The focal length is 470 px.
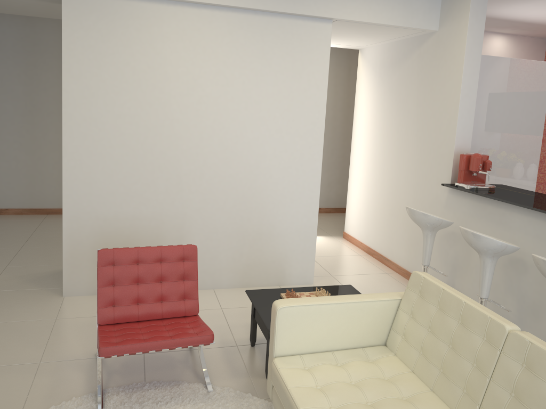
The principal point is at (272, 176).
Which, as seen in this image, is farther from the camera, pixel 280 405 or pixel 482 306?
pixel 280 405

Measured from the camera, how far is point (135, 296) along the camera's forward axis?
328 cm

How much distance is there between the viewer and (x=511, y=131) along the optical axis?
16.5 feet

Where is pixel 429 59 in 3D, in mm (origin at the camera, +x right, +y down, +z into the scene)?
(1691, -1269, 5099)

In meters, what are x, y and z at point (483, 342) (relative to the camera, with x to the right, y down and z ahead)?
(1.00, 0.79, 2.23)

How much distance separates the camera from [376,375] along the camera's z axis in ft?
8.39

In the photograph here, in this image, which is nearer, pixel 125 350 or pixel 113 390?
pixel 125 350

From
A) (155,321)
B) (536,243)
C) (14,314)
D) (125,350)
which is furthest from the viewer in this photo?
(14,314)

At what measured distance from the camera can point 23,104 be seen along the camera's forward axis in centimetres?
714

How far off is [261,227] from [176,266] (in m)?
1.55

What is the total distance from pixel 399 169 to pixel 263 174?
1839mm

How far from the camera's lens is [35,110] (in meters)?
7.20

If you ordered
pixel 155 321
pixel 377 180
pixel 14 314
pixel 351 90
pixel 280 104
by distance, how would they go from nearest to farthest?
pixel 155 321
pixel 14 314
pixel 280 104
pixel 377 180
pixel 351 90

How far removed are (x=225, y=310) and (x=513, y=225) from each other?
2597 millimetres

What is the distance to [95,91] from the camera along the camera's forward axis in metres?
4.21

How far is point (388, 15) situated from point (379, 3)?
15 cm

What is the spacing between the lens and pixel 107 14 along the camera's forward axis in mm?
4141

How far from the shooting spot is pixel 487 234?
4.22m

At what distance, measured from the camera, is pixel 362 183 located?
656 cm

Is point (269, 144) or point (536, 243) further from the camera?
point (269, 144)

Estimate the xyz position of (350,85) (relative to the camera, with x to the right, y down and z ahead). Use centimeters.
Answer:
(140, -166, 856)

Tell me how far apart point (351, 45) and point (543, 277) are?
151 inches

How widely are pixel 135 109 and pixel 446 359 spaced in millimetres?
3268
